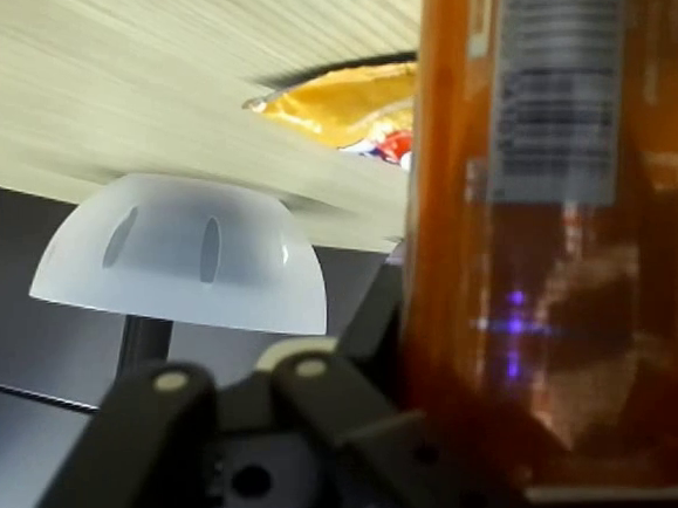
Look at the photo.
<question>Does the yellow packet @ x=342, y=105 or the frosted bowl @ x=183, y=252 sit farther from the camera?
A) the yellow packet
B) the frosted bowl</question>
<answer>B</answer>
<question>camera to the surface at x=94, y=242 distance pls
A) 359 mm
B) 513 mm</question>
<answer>B</answer>
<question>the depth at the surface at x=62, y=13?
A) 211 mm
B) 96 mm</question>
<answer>A</answer>
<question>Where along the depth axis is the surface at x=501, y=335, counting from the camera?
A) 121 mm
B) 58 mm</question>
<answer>A</answer>
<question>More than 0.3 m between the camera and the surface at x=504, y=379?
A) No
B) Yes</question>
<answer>A</answer>
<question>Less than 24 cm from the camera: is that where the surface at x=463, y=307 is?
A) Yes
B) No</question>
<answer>A</answer>
